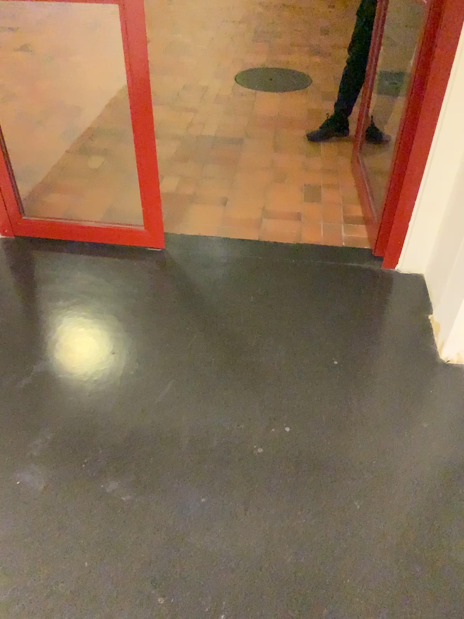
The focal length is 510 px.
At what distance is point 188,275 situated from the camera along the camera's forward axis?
2287 mm

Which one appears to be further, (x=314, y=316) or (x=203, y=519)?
(x=314, y=316)

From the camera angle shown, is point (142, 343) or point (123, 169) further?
point (123, 169)

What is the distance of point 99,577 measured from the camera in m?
1.30

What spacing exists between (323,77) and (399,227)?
123 inches

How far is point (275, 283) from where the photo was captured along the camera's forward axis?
226cm

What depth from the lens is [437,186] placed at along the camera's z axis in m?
2.02

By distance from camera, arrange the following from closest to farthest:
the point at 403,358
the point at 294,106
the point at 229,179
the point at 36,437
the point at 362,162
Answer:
the point at 36,437, the point at 403,358, the point at 229,179, the point at 362,162, the point at 294,106

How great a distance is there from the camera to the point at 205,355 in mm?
1916

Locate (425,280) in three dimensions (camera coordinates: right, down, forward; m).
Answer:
(0.85, -0.10, 2.24)

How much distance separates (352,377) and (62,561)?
3.56ft

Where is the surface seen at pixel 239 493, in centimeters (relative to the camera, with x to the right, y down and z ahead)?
(2, 55, 148)

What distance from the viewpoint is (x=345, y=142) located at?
3439 mm

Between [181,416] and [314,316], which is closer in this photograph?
[181,416]

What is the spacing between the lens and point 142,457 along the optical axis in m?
1.57

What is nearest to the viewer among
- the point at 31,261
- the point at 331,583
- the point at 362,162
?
the point at 331,583

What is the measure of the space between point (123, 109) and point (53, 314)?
2.44m

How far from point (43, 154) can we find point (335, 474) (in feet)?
8.14

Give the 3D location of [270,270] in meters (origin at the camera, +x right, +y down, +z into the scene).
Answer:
(0.18, -0.15, 2.32)

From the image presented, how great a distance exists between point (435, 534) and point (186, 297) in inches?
49.5

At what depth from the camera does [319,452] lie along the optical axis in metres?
1.60

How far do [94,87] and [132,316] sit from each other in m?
3.01

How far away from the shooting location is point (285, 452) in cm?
160
